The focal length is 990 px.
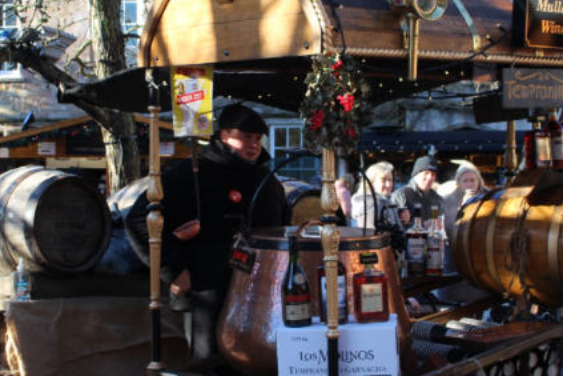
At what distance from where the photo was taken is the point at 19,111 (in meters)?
18.3

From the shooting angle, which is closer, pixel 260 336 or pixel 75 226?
pixel 260 336

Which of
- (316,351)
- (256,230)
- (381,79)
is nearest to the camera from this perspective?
(316,351)

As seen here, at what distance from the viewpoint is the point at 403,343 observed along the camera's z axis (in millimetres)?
4318

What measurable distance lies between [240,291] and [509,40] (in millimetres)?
1786

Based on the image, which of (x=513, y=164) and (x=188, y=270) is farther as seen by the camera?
(x=513, y=164)

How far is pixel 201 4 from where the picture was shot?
15.4ft

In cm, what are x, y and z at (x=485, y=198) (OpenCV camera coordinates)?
(116, 5, 569)

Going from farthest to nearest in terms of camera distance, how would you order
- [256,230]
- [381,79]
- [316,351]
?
[381,79] > [256,230] > [316,351]

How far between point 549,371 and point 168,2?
8.61 feet

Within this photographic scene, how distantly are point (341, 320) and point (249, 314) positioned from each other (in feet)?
1.52

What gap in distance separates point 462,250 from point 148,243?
180 cm

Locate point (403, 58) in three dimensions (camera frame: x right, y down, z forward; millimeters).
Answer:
(546, -579, 4395)

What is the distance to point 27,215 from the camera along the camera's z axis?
16.9 feet

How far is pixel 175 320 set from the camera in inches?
219

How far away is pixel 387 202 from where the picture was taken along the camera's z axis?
715 centimetres

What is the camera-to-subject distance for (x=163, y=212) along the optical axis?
4.94 meters

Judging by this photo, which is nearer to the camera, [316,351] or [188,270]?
[316,351]

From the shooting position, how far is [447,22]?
14.8 feet

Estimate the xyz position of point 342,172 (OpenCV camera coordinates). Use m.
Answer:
(0.69, -0.17, 11.14)

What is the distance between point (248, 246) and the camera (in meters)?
4.43

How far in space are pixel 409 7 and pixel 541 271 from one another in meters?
1.76

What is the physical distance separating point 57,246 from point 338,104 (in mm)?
2061
